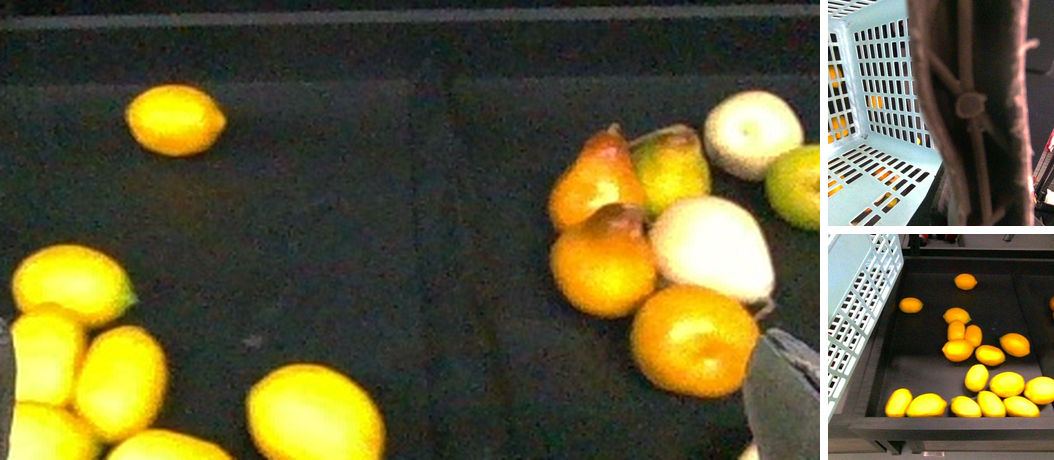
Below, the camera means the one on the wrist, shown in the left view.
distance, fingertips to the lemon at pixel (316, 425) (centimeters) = 43
